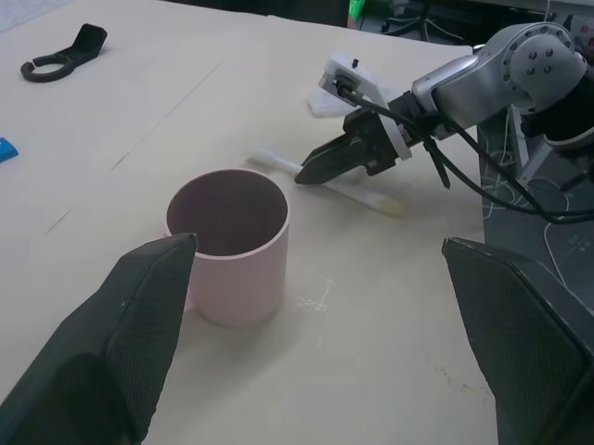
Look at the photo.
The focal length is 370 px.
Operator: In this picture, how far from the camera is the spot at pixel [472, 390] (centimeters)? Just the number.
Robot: 27.0
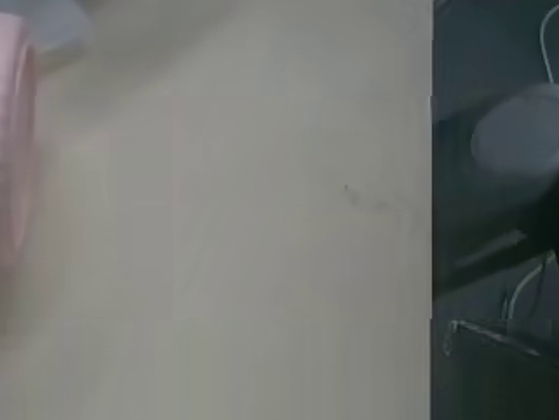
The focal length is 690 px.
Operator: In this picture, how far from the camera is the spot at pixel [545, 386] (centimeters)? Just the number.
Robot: 8.2
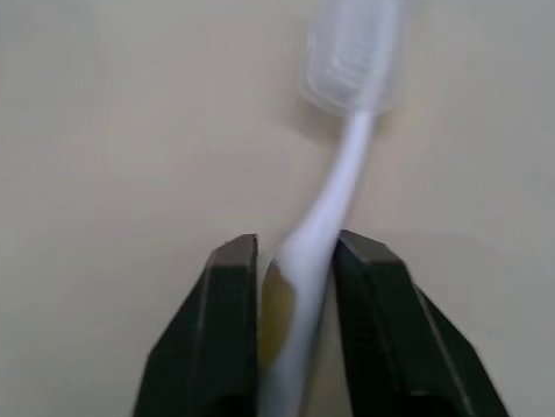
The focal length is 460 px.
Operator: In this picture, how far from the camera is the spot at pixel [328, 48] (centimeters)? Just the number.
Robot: 10.9
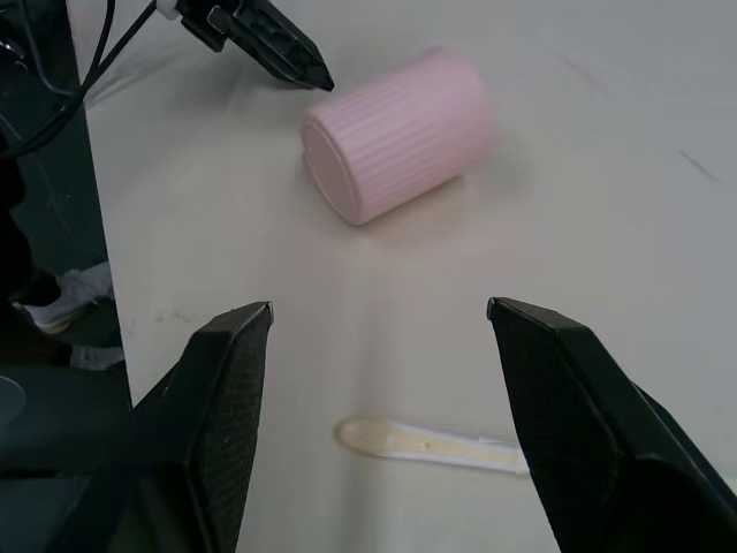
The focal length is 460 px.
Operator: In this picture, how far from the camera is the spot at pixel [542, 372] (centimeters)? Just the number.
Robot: 7.6
